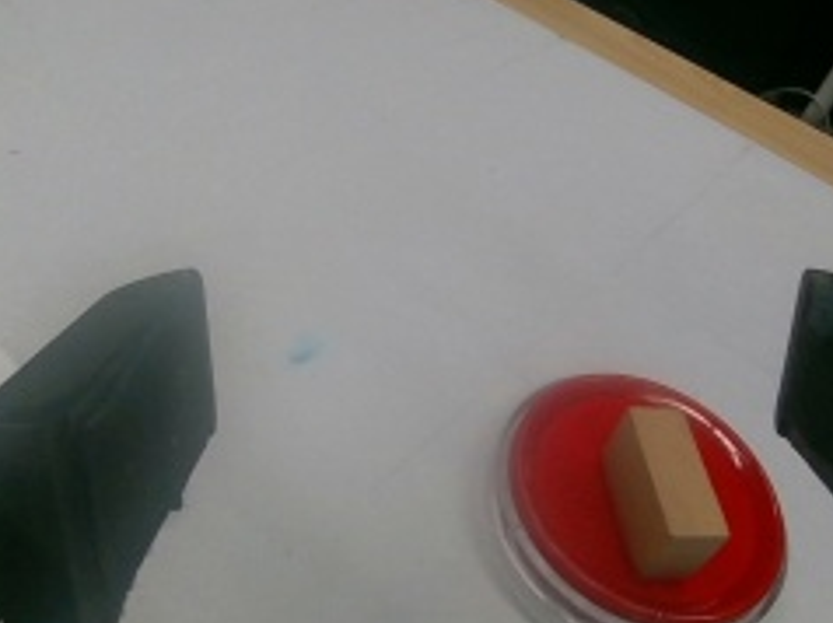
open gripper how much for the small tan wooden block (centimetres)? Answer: Approx. 2.5 cm.
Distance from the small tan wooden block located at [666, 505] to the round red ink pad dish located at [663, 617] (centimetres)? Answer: Approx. 2.8 cm.
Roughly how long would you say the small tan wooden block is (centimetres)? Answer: Approx. 3.8 cm.
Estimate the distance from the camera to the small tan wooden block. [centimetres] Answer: Approx. 17.1 cm.
